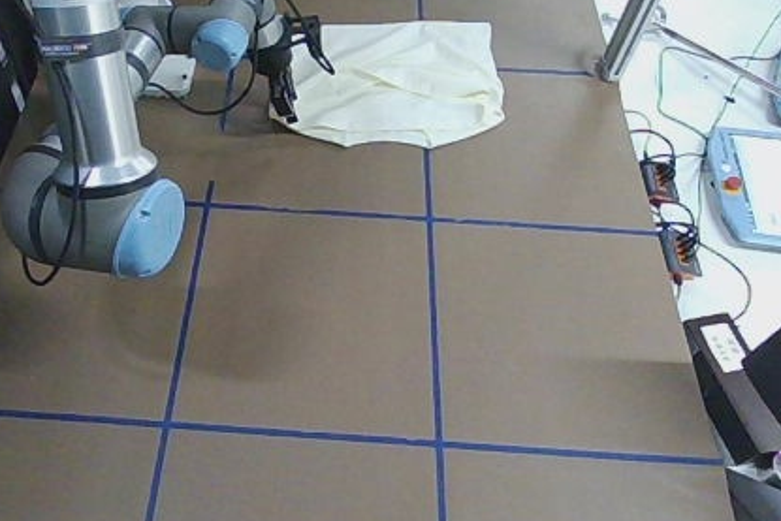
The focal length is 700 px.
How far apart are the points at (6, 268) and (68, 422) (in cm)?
30.9
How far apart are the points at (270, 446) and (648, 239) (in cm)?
74.6
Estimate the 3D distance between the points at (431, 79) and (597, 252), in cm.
47.0
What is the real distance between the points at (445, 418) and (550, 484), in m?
0.166
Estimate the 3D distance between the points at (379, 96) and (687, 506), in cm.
87.2
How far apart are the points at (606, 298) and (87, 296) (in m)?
0.857
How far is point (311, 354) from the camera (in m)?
1.086
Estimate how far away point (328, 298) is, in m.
1.144
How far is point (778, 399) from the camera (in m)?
0.977
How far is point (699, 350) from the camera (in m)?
1.128
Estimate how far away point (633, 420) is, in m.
1.029
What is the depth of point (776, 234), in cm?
131.6
